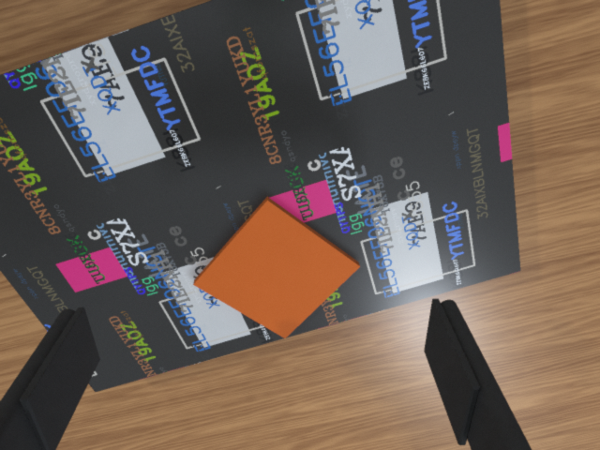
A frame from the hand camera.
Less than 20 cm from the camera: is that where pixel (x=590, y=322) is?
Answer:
no
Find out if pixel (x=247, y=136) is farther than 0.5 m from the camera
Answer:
no
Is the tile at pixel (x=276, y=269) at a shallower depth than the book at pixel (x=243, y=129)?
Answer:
no
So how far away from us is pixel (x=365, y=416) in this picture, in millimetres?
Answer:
approx. 313 mm
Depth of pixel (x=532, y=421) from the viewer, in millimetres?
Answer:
approx. 328 mm
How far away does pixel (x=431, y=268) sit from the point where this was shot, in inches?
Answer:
approx. 8.6 in
